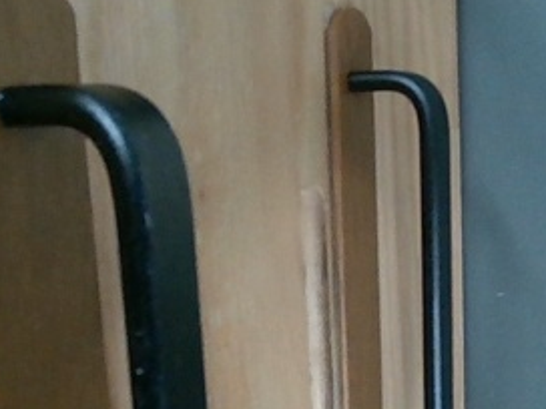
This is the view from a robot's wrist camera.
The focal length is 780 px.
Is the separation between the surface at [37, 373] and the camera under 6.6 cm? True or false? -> False
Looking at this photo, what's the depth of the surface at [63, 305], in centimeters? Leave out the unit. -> 14.7
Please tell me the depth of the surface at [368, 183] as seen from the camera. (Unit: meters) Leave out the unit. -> 0.278
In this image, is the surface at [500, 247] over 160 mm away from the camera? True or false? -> True
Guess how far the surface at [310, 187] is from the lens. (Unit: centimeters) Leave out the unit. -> 24.4
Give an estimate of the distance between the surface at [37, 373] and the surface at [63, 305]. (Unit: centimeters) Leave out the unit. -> 1.3
